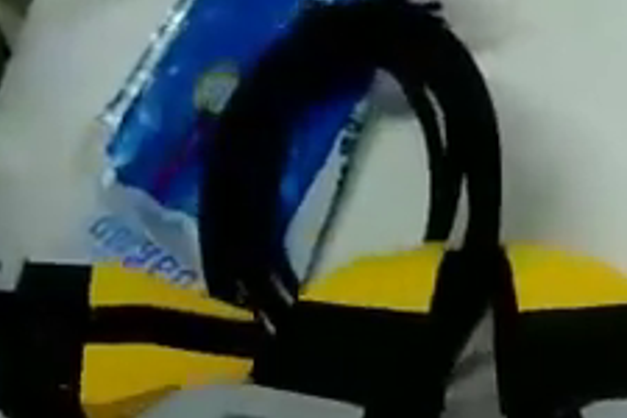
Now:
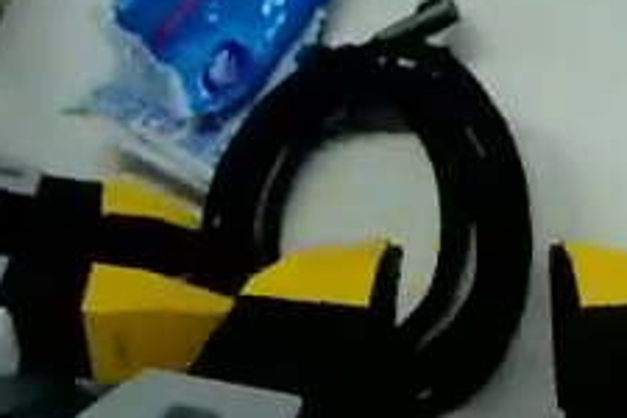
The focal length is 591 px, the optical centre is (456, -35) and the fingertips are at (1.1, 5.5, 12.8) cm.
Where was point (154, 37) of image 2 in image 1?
[151, 184]
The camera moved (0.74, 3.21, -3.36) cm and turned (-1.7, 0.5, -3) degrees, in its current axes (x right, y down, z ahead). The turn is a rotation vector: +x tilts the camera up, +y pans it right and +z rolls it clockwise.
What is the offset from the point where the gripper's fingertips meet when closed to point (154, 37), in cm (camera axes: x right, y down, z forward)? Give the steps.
Same point in image 1: (151, 184)
Lens distortion: too large to triangulate
Depth: about 20.7 cm
Right of the camera: about -11.7 cm
Down from the camera: about 2.8 cm
Offset = (right, down, depth) - fingertips = (-11.7, 2.8, 20.7) - (1.1, 5.5, 12.8) = (-12.8, -2.7, 7.9) cm
Between the fingers? no
